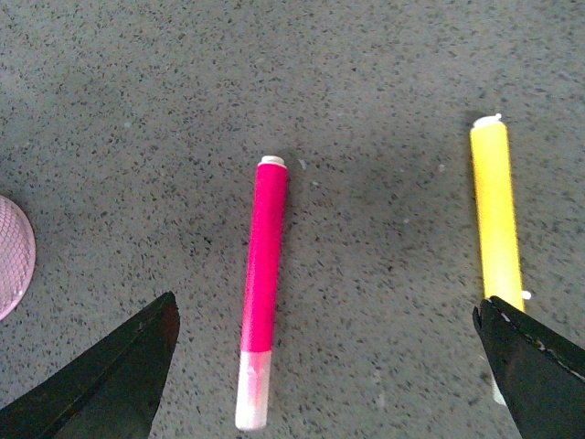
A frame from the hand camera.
> Is the gripper lined up with the pink pen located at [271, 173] to within 0.8cm?
No.
> Please tell me the depth of the pink pen as seen from the camera. I need it in centimeters.
17.9
